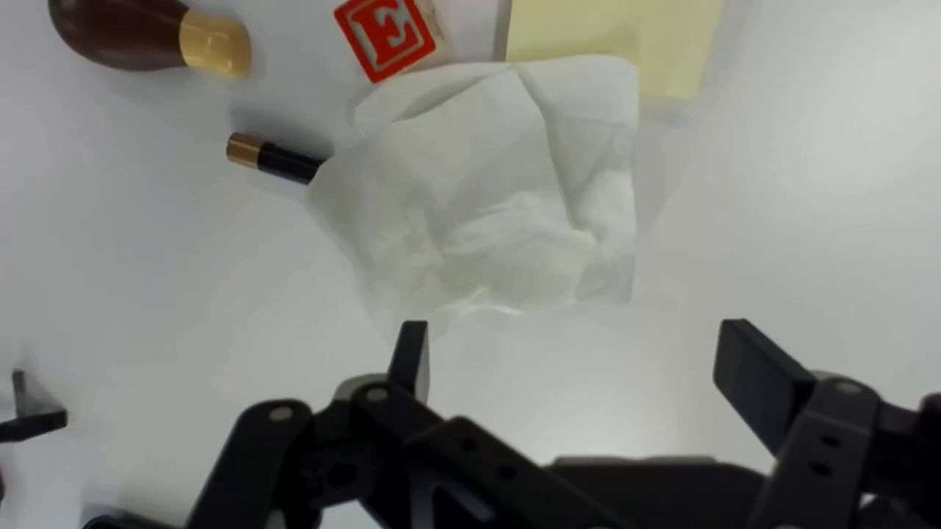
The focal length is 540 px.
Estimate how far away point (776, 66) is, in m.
0.213
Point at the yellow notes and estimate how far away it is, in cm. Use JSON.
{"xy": [613, 44], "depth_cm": 21.3}
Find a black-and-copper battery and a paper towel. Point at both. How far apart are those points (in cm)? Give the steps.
Black-and-copper battery: pixel (274, 159), depth ≈ 24.9 cm
Paper towel: pixel (501, 191), depth ≈ 24.2 cm
Difference in the image plane ≈ 10.6 cm
Depth difference = 24.9 − 24.2 = 0.7 cm
Straight-line distance = √(difference in the image plane² + depth difference²) = √(10.6² + 0.7²) = 10.6 cm
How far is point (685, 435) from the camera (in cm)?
30.5
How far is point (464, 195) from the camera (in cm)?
24.4
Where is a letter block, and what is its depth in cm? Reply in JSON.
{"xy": [387, 33], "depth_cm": 20.1}
